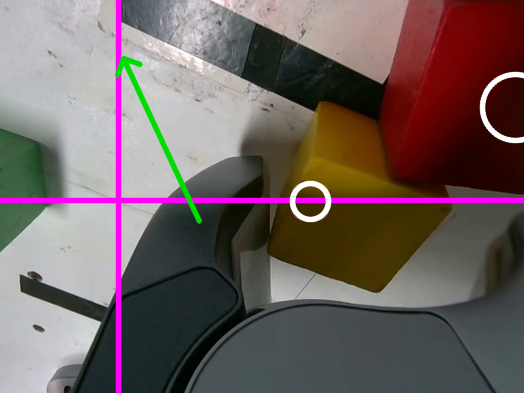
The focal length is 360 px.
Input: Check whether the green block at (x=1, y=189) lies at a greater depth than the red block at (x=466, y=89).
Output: Yes.
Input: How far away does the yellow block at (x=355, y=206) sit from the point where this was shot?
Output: 9.8 centimetres.
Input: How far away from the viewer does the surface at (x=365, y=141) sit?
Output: 10.7 centimetres.
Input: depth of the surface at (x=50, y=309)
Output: 23.6 centimetres.
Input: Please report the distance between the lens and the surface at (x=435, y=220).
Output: 9.5 centimetres.
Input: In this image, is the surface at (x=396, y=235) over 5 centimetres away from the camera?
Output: Yes.
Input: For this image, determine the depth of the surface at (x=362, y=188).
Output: 9.5 centimetres.
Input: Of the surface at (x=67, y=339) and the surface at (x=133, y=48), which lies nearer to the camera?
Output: The surface at (x=133, y=48).
